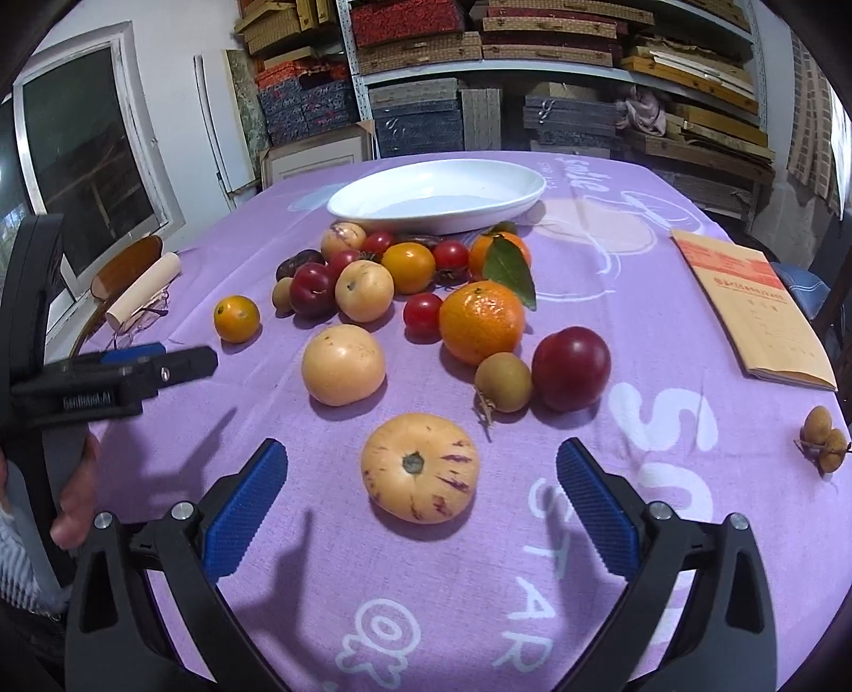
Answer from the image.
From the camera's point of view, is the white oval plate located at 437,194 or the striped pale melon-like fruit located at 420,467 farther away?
the white oval plate
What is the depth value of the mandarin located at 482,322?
6.4 in
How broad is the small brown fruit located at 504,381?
1.1 in
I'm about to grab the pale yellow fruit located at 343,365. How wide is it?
1.7 in
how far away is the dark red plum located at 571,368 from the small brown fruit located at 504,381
1.3 in
